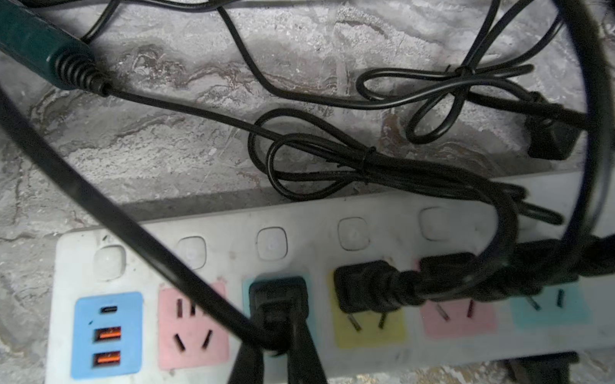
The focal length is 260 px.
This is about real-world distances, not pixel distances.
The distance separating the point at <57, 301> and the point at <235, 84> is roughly 155 mm.
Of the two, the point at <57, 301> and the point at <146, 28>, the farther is the point at <146, 28>.
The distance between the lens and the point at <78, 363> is 111 mm.
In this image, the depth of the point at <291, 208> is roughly 135 mm.
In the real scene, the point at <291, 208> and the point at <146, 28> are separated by 176 mm, point to point.
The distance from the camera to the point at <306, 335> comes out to 81 mm.
